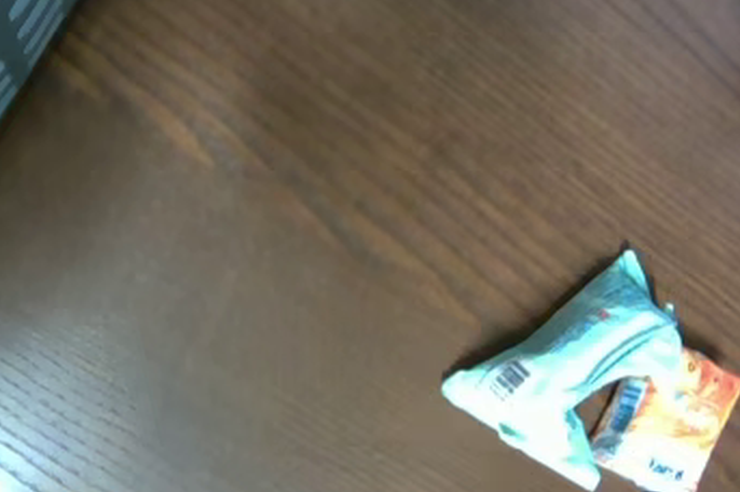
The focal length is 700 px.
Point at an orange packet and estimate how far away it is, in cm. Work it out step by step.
Pixel: (659, 426)
Edges: (635, 482), (694, 352)
Size in the image = √((694 - 635)² + (482 - 352)²) = 143 px
Actual size ≈ 7.5 cm
Depth = focal length · actual size / size in the image = 700 · 7.5 / 143 = 36.7 cm
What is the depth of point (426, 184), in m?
0.367
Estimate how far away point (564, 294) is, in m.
0.381
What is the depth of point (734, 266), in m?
0.397
